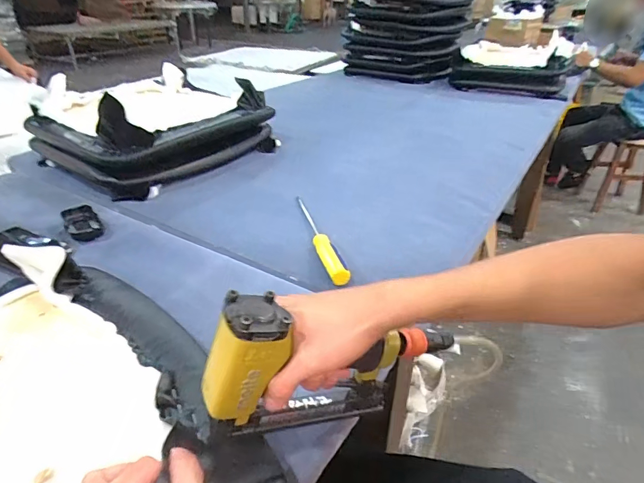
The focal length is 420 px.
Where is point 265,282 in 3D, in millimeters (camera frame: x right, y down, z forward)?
(-87, 63, 651)

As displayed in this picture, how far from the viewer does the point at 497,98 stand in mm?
1689

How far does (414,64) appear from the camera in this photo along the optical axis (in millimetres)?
1876

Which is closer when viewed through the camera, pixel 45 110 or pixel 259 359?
pixel 259 359

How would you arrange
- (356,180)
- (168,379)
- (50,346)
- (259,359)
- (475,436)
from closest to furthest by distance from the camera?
(259,359), (168,379), (50,346), (356,180), (475,436)

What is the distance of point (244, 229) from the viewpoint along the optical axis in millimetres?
760

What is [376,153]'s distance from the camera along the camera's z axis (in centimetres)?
110.0

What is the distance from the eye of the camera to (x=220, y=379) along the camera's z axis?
30.8 centimetres

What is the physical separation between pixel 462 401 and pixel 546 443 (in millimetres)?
265

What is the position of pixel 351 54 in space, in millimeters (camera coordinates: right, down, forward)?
(149, -952, 2135)

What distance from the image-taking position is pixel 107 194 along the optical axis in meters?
0.876

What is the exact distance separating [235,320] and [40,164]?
0.977 metres

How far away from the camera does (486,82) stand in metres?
1.750

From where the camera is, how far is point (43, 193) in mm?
920

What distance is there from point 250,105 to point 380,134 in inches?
15.55

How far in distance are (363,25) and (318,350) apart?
1.928m

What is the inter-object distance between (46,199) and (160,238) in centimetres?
33.2

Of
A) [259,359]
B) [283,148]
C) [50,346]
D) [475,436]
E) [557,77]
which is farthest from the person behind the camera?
[557,77]

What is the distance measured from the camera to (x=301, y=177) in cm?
93.6

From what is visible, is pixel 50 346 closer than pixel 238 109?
Yes

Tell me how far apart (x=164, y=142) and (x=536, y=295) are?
73.1 cm

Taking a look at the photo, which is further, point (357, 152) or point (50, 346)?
point (357, 152)

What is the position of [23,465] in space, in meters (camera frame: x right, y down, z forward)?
(-0.246, 0.184, 0.346)
